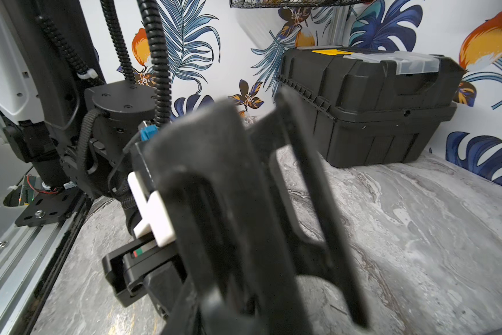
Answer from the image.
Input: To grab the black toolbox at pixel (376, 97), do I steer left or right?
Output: Right, that's it.
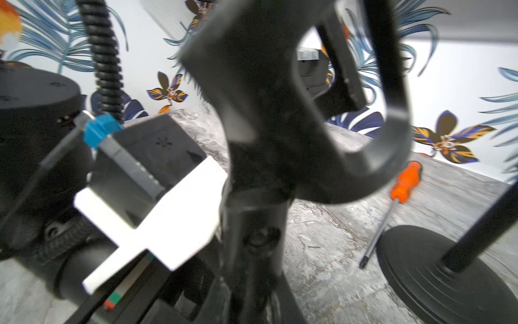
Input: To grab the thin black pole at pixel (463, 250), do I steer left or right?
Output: Right, that's it.
